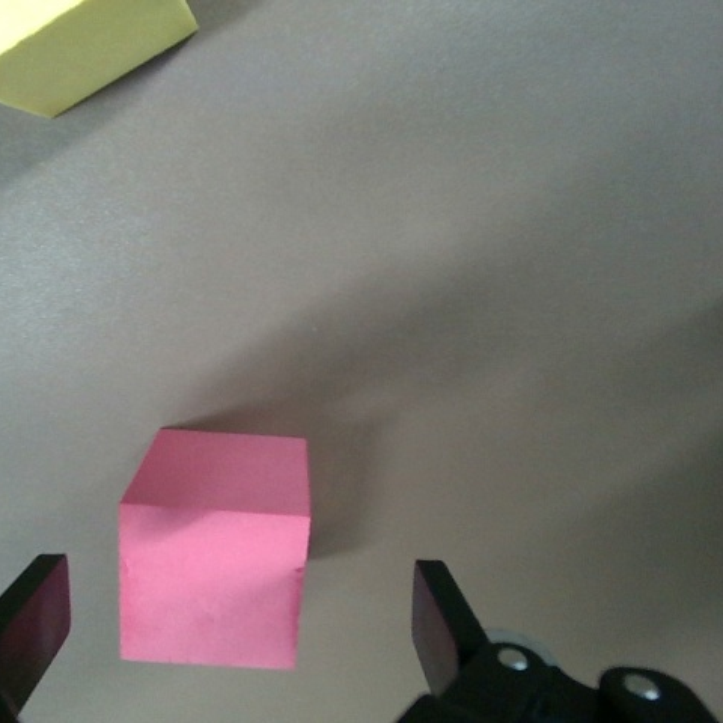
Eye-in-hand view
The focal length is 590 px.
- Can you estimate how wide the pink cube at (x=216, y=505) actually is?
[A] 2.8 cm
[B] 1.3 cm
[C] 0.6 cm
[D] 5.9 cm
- [D]
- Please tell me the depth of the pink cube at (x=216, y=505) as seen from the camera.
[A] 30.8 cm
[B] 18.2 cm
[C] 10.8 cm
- [B]
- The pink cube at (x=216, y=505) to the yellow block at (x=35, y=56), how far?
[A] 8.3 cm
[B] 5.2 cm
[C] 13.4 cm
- [C]
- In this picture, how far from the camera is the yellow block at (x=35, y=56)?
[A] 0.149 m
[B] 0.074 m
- [A]
